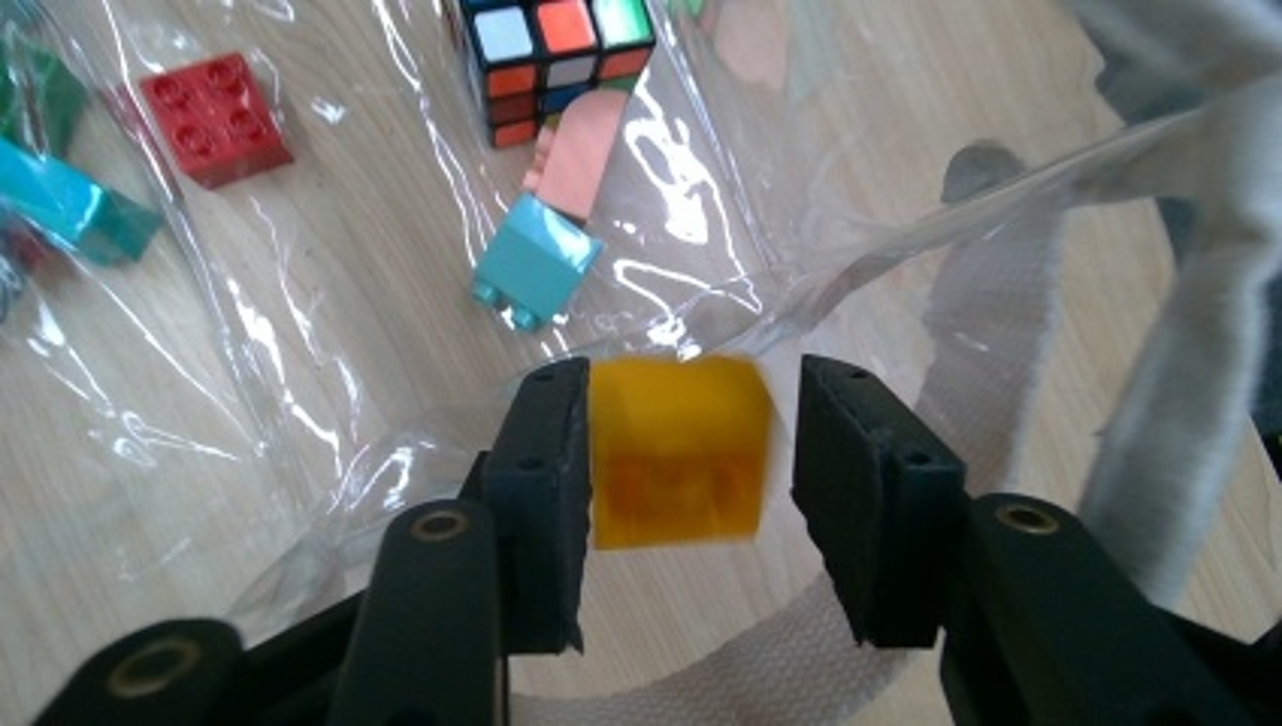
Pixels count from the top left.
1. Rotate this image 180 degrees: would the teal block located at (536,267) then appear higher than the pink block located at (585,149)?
Yes.
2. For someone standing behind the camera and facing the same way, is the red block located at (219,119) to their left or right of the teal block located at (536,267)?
Left.
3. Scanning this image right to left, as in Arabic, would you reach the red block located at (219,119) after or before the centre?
After.
